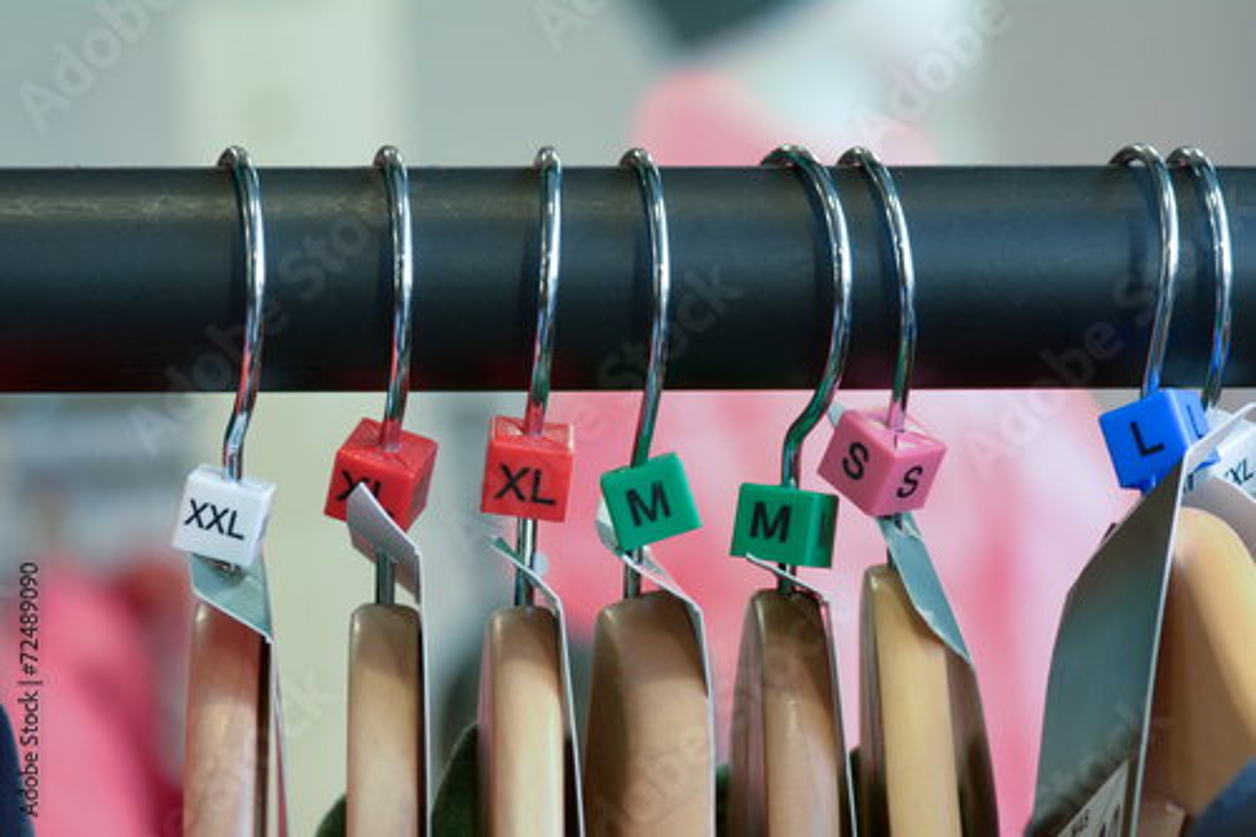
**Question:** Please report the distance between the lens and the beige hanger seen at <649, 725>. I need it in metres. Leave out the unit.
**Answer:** 0.344

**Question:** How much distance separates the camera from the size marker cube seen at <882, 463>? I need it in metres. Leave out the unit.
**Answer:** 0.360

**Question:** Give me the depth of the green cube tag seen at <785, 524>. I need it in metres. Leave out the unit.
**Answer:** 0.362

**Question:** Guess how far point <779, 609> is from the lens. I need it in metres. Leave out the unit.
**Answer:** 0.359

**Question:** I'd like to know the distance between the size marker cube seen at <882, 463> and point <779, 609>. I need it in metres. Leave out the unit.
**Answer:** 0.028

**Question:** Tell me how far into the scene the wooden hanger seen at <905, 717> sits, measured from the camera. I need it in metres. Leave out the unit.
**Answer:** 0.347

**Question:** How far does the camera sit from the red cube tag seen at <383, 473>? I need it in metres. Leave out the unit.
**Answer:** 0.357

